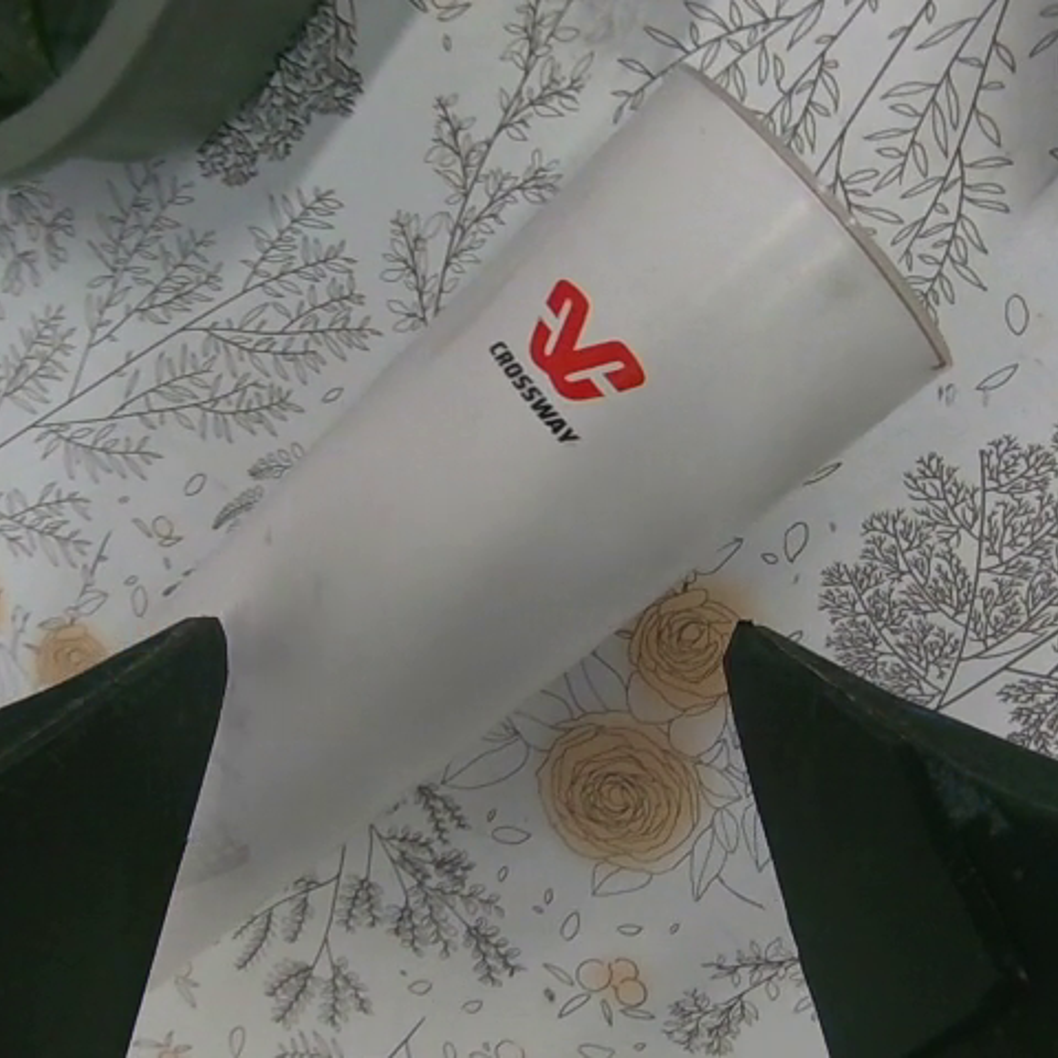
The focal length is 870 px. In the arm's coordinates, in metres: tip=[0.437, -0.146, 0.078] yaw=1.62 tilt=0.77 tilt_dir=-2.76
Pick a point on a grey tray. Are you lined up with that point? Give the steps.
Grey tray: pixel (166, 67)
Going straight down, the gripper lands at: (477, 641)
Offset right in the picture ≈ -0.059 m
Offset up in the picture ≈ 0.100 m
Picture right, in the arm's axes = (cos(yaw), sin(yaw)) = (cos(1.62), sin(1.62)) = (-0.049, 0.999)
Picture up, in the arm's axes = (-sin(yaw), cos(yaw)) = (-0.999, -0.049)
Move = offset right × picture right + offset up × picture up = -0.059 × (-0.049, 0.999) + 0.100 × (-0.999, -0.049) = (-0.097, -0.064) m
New position = tip + move = (0.437, -0.146) + (-0.097, -0.064) = (0.340, -0.210) m
Distance to move = √((-0.097)² + (-0.064)²) = 0.116 m
Lined up (within 0.02 m)? 0.116 ≥ 0.02, so no
